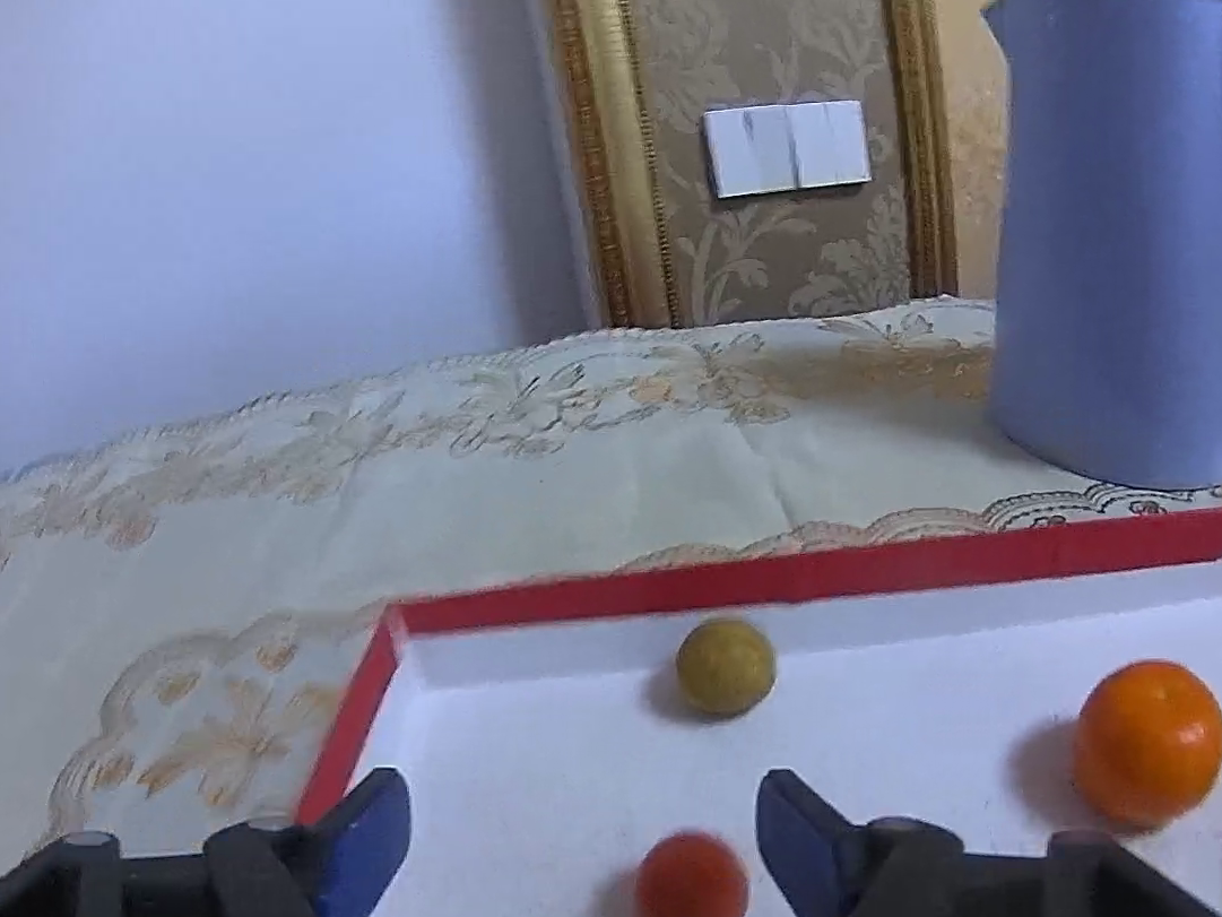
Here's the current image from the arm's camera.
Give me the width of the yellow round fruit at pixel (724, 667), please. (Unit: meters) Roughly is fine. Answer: 0.03m
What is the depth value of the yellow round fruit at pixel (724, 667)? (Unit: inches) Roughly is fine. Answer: 9in
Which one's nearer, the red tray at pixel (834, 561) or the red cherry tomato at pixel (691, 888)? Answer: the red cherry tomato
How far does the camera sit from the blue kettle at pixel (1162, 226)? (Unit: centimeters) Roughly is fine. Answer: 26cm
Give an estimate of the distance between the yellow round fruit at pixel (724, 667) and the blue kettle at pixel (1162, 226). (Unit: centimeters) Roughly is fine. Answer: 26cm
